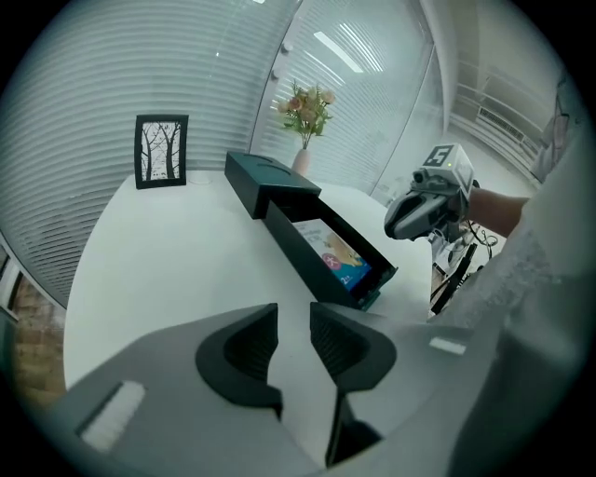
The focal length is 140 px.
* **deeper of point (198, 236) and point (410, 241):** point (410, 241)
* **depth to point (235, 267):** 16.2 cm
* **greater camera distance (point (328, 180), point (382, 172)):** point (382, 172)
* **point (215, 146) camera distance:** 35.5 cm
